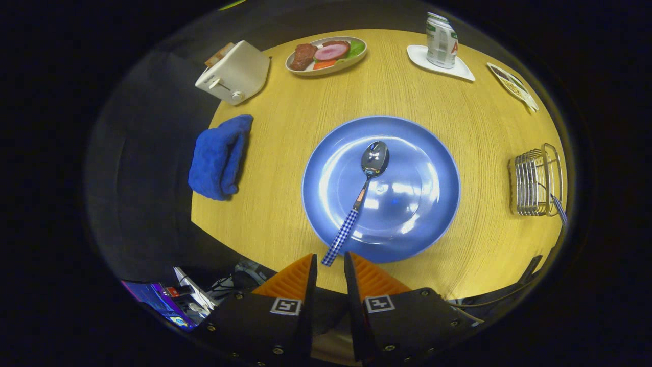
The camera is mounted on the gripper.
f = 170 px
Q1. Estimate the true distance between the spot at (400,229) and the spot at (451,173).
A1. 107mm

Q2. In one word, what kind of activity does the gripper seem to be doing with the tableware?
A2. Tidying

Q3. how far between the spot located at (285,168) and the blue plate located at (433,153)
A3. 236mm

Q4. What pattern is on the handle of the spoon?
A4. Blue and white checks

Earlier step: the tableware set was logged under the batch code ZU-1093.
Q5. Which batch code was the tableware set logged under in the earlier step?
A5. The tableware set was logged under batch code ZU-1093.

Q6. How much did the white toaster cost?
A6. The photo can't tell us what the toaster cost.

